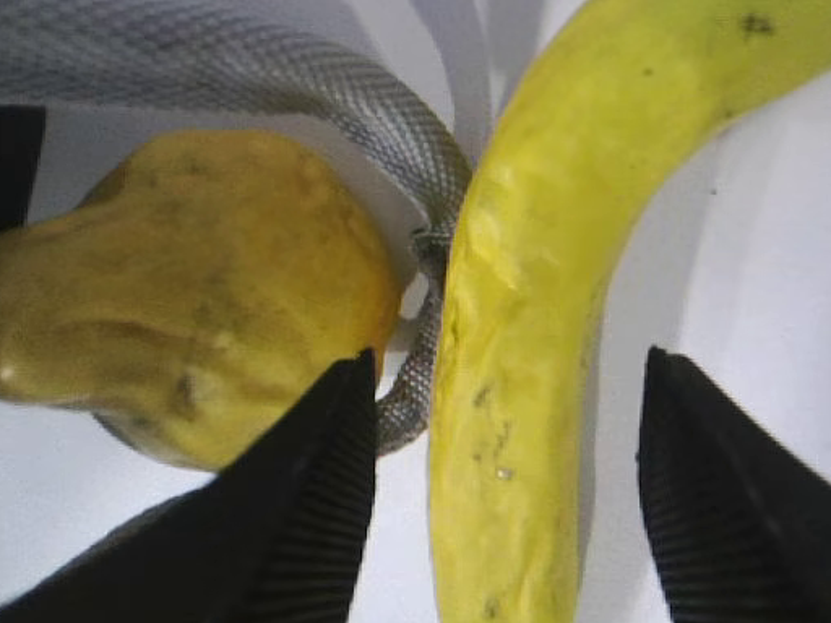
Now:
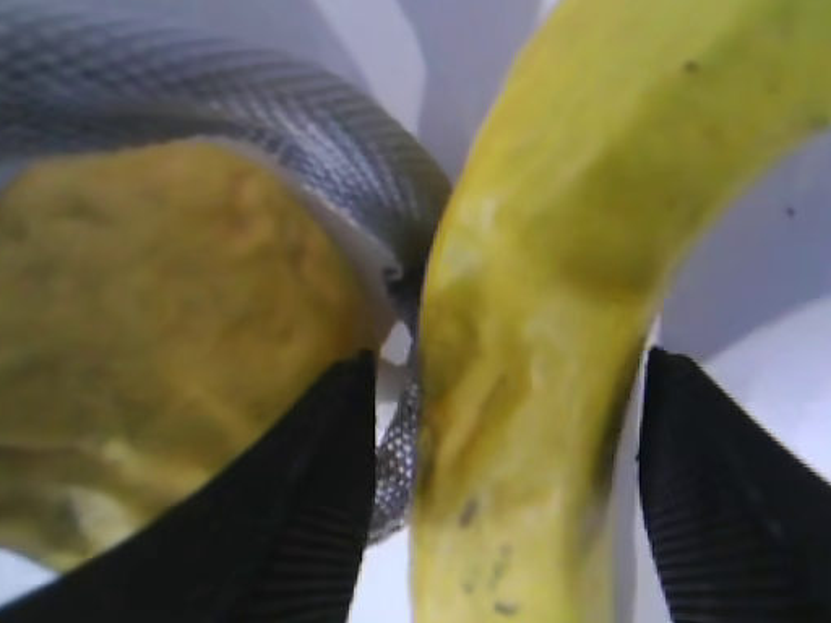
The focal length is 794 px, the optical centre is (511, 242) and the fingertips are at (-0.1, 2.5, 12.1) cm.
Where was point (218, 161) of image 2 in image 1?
[286, 143]
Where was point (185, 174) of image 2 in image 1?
[266, 149]
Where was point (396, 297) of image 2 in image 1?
[419, 254]
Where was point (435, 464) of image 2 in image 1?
[456, 360]
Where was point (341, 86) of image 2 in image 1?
[399, 83]
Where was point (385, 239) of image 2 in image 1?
[421, 201]
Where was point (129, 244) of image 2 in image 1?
[230, 194]
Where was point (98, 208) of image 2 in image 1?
[207, 167]
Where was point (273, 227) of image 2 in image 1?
[329, 194]
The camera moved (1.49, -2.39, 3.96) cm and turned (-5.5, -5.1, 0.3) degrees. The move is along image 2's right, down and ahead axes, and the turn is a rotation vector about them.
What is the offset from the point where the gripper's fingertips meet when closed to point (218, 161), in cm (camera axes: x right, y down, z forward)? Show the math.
In image 1: (286, 143)
Lens distortion: small
With the camera's turn undone = (286, 143) rotated by (5.5, 5.1, -0.3) degrees = (357, 68)
Shift in x = 357 - 218 = 139 px
Pixels from centre = 357 - 511 = -154 px
Depth = (focal length * move right - pixels from centre * move ahead) / shift = (794 * 1.49 - (-154) * 3.96) / 139 = (1183.06 - (-609.84)) / 139 = 1792.9 / 139 = 12.9 cm
Right of the camera = (x - centre x) * depth / focal length = (218 - 511) * 12.9 / 794 = -4.8 cm
Down from the camera = (y - centre y) * depth / focal length = (161 - 242) * 12.9 / 794 = -1.3 cm
From the fingertips = (right, down, depth) - fingertips = (-4.8, -1.3, 12.9) - (-0.1, 2.5, 12.1) = (-4.7, -3.8, 0.8) cm
Between the fingers? no
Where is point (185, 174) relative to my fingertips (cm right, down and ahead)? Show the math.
In image 1: (266, 149)
Lens distortion: small
With the camera's turn undone = (266, 149) rotated by (5.5, 5.1, -0.3) degrees = (338, 75)
Shift in x = 338 - 185 = 153 px
Pixels from centre = 338 - 511 = -173 px
Depth = (focal length * move right - pixels from centre * move ahead) / shift = (794 * 1.49 - (-173) * 3.96) / 153 = (1183.06 - (-685.08)) / 153 = 1868.14 / 153 = 12.2 cm
Right of the camera = (x - centre x) * depth / focal length = (185 - 511) * 12.2 / 794 = -5.0 cm
Down from the camera = (y - centre y) * depth / focal length = (174 - 242) * 12.2 / 794 = -1.0 cm
From the fingertips = (right, down, depth) - fingertips = (-5.0, -1.0, 12.2) - (-0.1, 2.5, 12.1) = (-4.9, -3.5, 0.1) cm
Between the fingers? no
